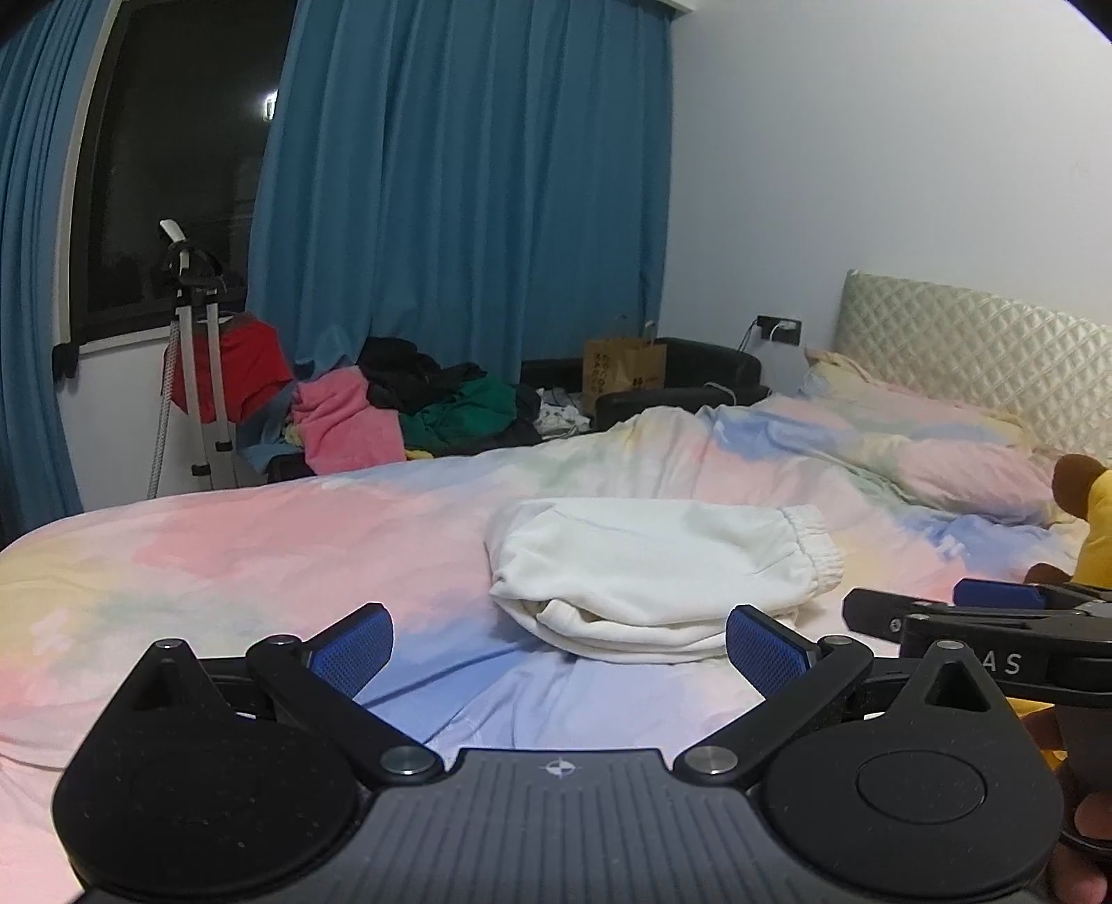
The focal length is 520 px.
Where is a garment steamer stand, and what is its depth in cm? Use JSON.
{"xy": [217, 368], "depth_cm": 121.3}
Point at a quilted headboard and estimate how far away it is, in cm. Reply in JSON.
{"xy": [974, 362], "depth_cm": 104.7}
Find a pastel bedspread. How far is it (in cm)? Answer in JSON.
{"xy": [230, 556], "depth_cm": 52.4}
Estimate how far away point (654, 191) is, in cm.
202.8
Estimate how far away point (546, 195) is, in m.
1.836
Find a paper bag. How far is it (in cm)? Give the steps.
Location: (621, 368)
Edge pixels: (582, 374), (664, 374)
Span in pixels = 664 - 582 = 82 px
Physical span ≈ 31.7 cm
Distance = focal length * physical span / span in pixels = 520 * 31.7 / 82 = 201.0 cm
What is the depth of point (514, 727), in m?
0.346
